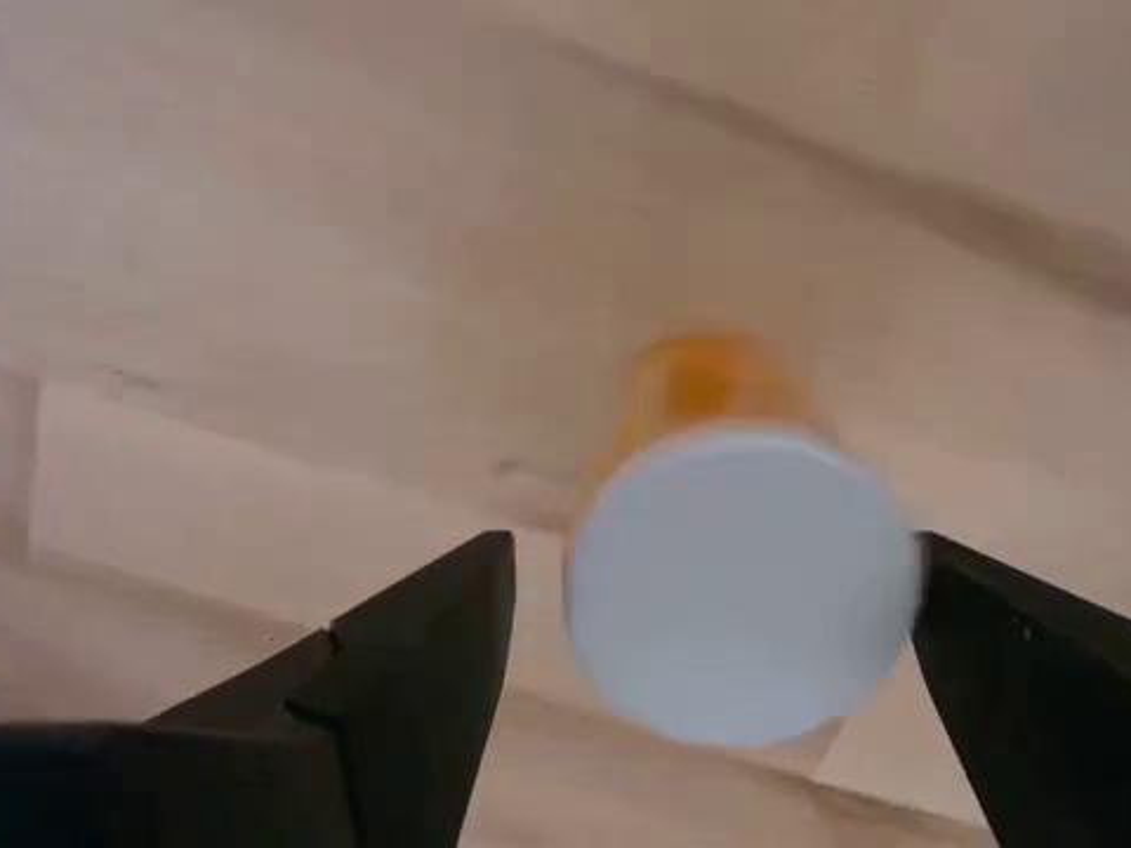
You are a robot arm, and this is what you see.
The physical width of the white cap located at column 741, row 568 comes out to 44 millimetres.
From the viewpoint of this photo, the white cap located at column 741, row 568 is 92 millimetres away.
